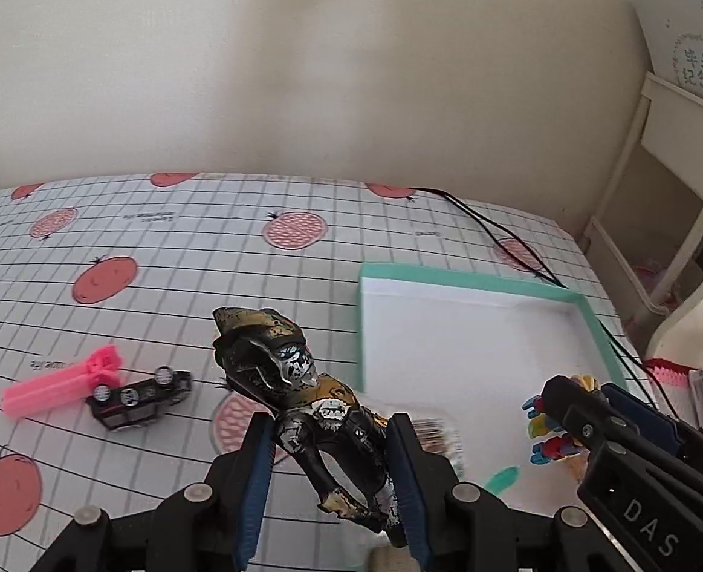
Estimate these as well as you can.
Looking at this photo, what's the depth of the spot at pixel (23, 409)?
approx. 7.0 in
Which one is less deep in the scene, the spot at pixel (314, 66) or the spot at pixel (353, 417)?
the spot at pixel (353, 417)
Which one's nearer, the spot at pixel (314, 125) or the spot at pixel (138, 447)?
the spot at pixel (138, 447)
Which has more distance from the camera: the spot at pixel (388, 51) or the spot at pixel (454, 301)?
the spot at pixel (388, 51)
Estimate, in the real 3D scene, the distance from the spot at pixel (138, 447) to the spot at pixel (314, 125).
approx. 17.4 in
